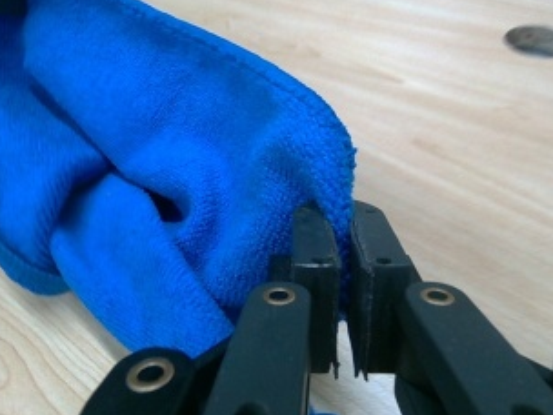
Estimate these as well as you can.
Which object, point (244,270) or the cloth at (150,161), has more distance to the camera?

the cloth at (150,161)

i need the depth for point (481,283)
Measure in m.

0.172 meters

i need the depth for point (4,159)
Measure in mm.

189 millimeters

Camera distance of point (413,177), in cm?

21.7 centimeters

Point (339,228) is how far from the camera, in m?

0.097 meters

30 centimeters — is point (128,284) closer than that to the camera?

yes

